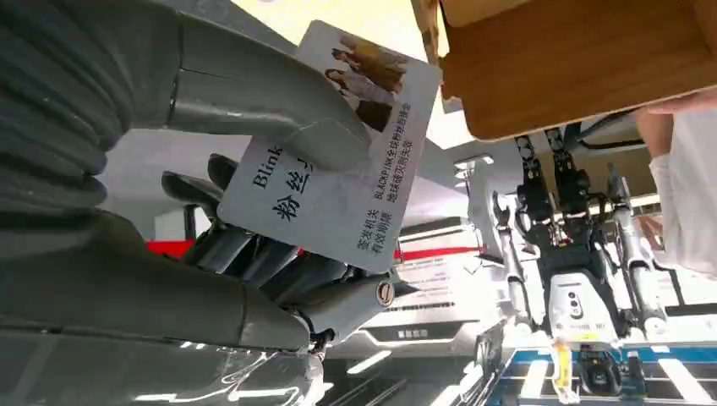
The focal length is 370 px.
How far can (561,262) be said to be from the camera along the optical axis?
1.813 metres

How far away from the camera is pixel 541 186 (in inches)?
75.35

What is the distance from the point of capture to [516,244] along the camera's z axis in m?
1.978
